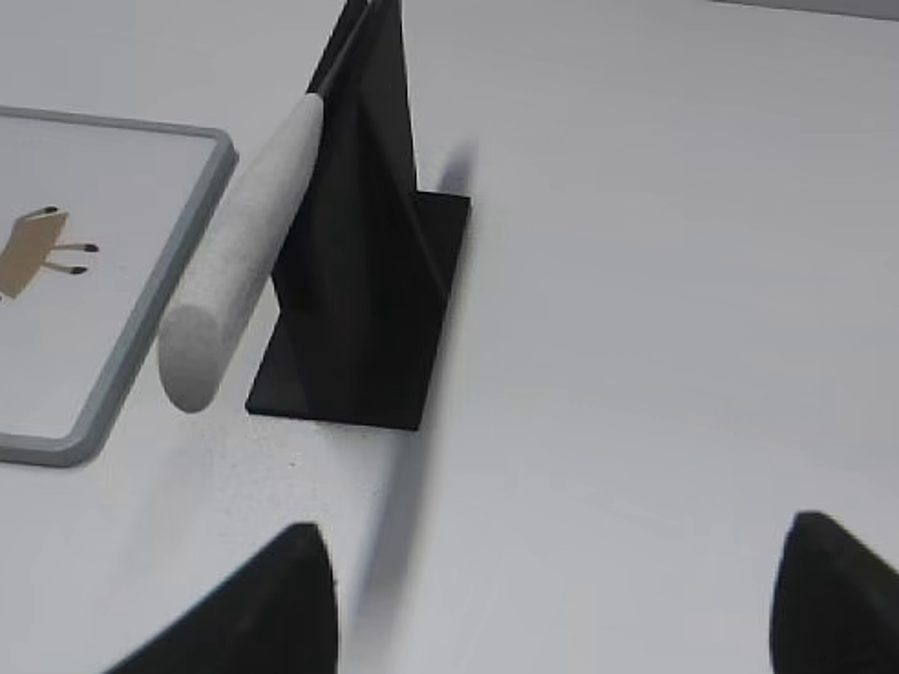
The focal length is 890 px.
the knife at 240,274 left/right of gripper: Left
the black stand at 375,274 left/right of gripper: Left
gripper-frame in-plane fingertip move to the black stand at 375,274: 0.079 m to the left and 0.043 m down
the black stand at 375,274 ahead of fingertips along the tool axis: 0.301 m
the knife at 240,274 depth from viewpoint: 0.264 m
